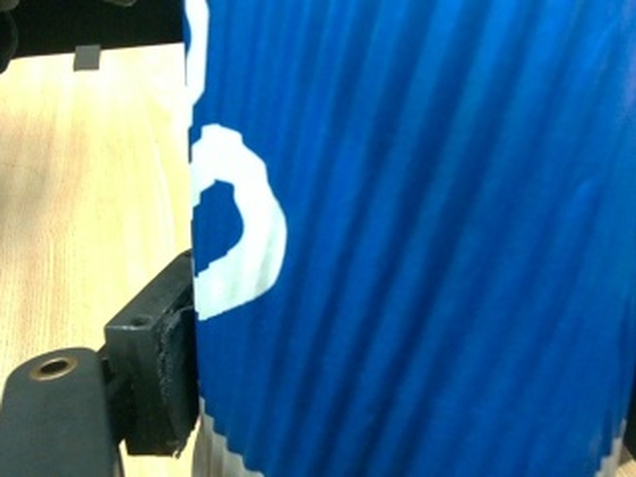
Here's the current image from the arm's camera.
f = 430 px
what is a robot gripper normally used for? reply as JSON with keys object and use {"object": "robot gripper", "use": "grasping, holding and moving objects"}
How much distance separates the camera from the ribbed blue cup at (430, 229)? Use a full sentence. The ribbed blue cup at (430, 229) has a depth from the camera of 5 cm.
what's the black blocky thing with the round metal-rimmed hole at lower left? It looks like part of the robot's own gripper.
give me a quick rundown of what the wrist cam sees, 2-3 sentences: A large blue ribbed object with white markings fills most of the view, very close to the camera. Black gripper parts show at the lower left, next to it. Behind is a light wood-grain surface with a dark area along the top left.
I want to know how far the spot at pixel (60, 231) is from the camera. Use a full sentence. As far as I can tell, the spot at pixel (60, 231) is 26 cm from the camera.
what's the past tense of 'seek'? The past tense of 'seek' is 'sought'.
